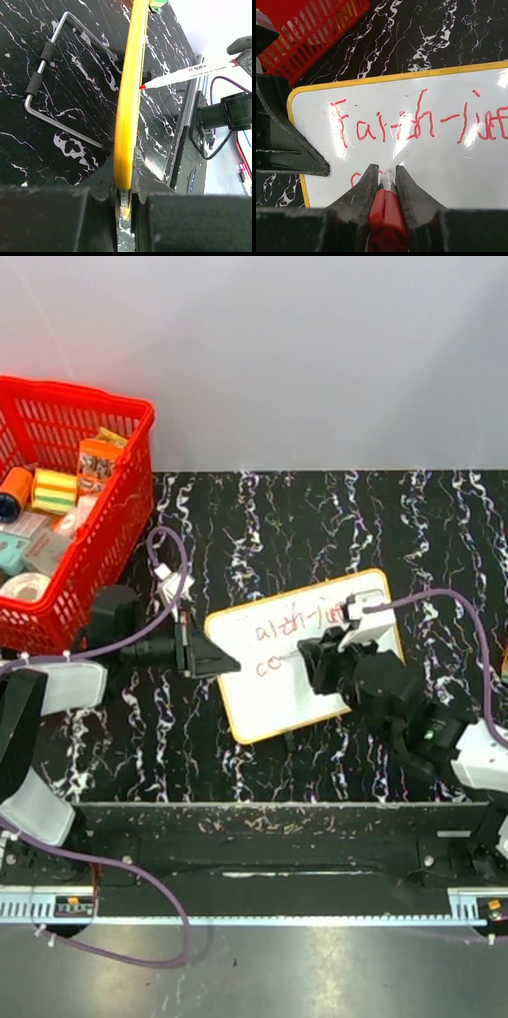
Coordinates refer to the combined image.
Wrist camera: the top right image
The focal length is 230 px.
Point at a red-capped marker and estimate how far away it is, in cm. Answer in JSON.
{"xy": [387, 225], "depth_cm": 7.0}
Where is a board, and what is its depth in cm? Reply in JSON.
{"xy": [482, 181], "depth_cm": 21.3}
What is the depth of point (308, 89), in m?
0.234
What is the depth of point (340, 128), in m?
0.236
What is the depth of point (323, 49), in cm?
50.2
